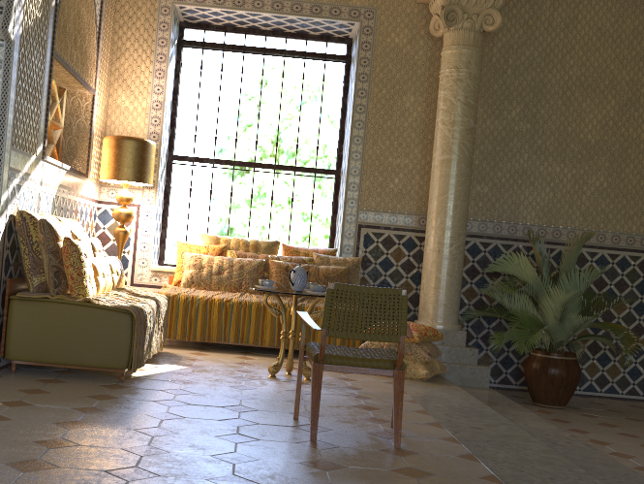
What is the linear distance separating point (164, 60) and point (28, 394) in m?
6.90

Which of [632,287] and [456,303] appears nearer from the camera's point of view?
[456,303]

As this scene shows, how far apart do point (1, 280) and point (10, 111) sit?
5.28 feet

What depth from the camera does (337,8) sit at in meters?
13.0

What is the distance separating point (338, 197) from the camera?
13956 mm

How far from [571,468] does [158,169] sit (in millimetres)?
8178

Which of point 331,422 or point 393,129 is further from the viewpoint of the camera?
point 393,129

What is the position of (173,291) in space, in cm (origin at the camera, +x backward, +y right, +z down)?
(-1167, -203, 68)

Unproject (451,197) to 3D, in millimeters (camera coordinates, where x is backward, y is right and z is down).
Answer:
(-12193, 1821, -625)

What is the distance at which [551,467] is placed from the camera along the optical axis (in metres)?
6.37

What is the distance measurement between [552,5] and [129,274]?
759 centimetres

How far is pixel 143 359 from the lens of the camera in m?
8.81

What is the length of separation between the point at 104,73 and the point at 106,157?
1.39 meters

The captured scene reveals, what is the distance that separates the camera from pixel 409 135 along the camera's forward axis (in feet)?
42.9

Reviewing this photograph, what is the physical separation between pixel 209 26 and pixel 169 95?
1.41 m

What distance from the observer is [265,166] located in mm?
13870

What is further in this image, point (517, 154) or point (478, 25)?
point (517, 154)

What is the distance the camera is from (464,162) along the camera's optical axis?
12.2 meters

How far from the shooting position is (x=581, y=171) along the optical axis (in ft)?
43.6

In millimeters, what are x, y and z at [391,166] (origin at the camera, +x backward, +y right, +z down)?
(-13072, 1049, -1141)

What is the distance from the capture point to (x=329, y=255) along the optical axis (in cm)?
1281

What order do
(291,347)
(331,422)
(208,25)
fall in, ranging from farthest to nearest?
(208,25) > (291,347) > (331,422)

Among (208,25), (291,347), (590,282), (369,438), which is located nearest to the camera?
(369,438)
